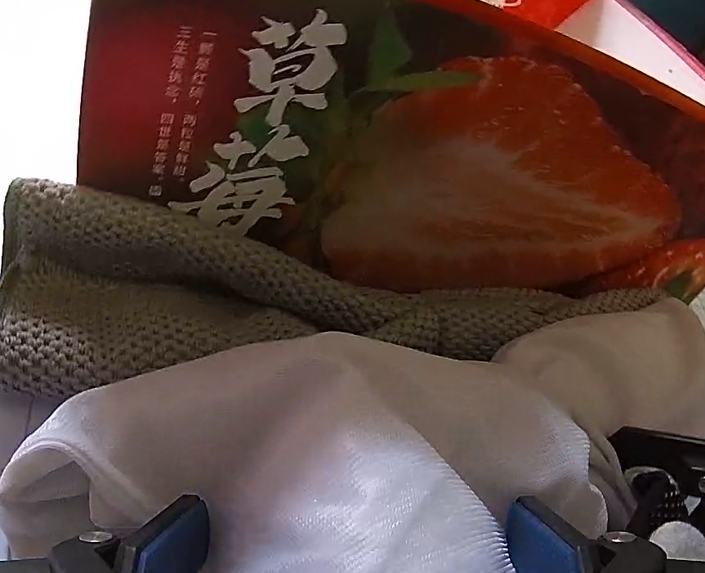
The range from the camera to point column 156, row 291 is 19 cm.
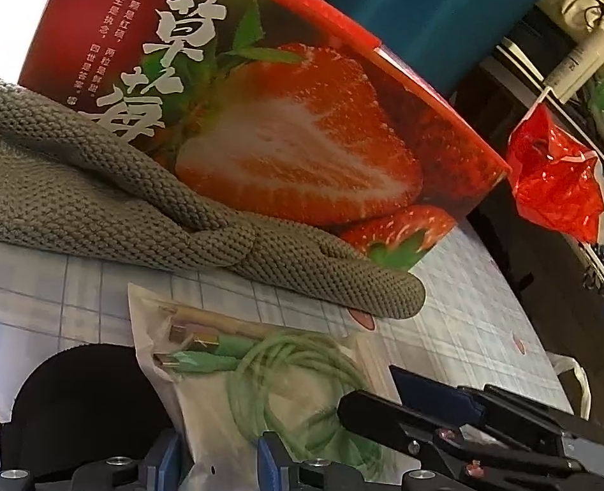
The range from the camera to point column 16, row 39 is 30 cm.
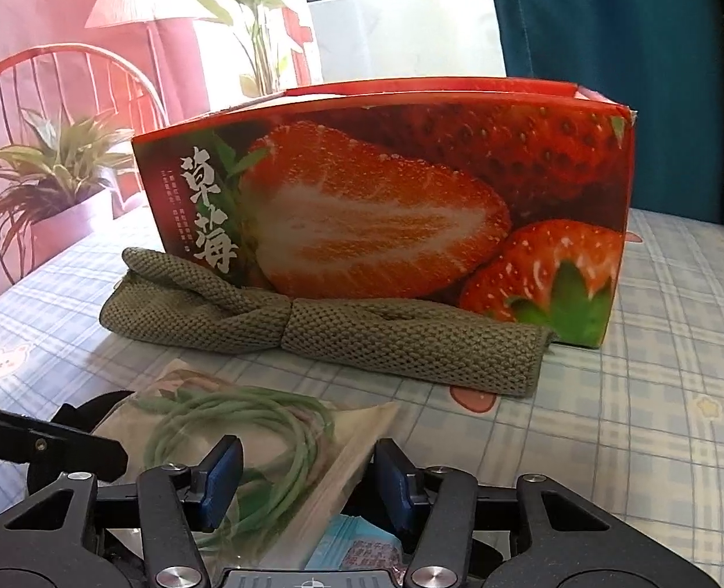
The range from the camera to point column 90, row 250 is 47 cm.
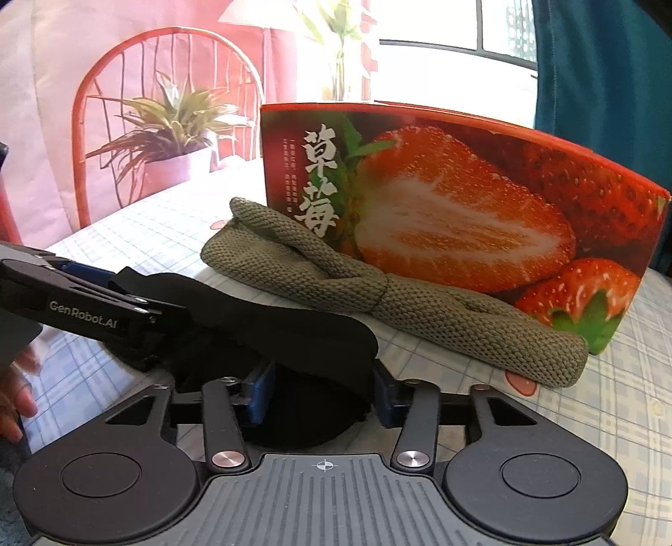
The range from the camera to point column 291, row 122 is 21 cm.
